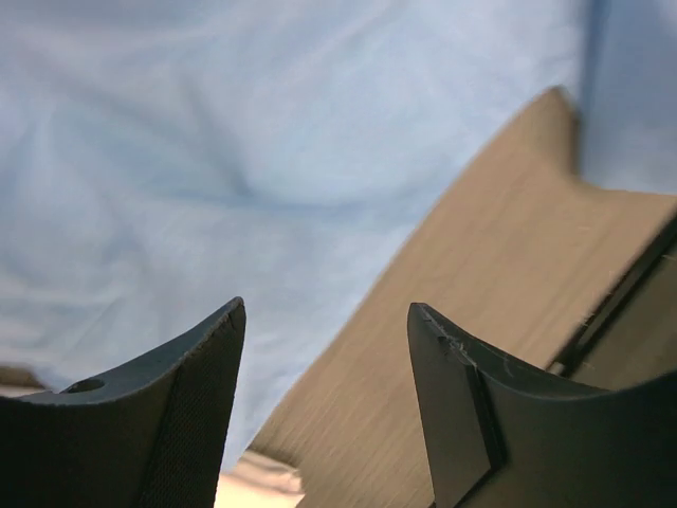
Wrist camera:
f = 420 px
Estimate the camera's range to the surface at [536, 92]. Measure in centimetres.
25.7
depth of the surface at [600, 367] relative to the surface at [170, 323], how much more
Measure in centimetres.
8.6
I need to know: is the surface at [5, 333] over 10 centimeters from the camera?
Yes
